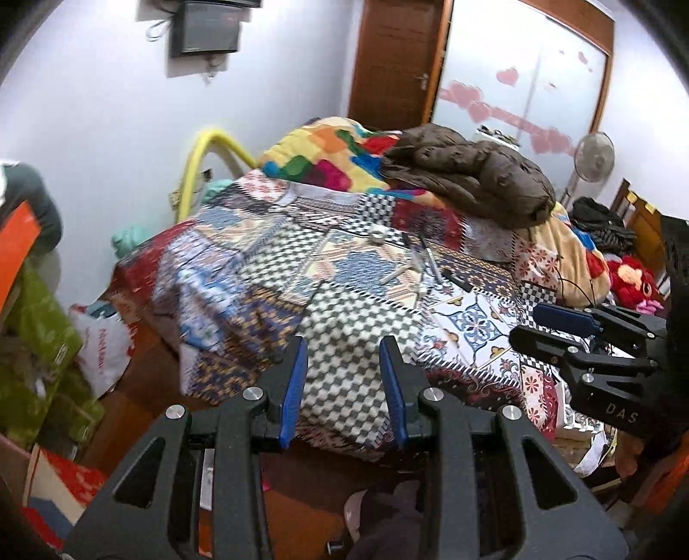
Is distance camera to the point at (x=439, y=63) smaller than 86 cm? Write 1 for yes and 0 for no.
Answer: 0
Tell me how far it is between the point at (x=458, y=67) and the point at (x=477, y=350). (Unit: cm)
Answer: 222.2 cm
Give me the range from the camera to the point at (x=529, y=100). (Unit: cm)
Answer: 140.1 cm
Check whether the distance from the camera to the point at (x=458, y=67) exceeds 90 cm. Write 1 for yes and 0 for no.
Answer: 1
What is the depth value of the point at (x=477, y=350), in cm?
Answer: 40.1 cm
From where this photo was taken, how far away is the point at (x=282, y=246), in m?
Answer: 0.553 m
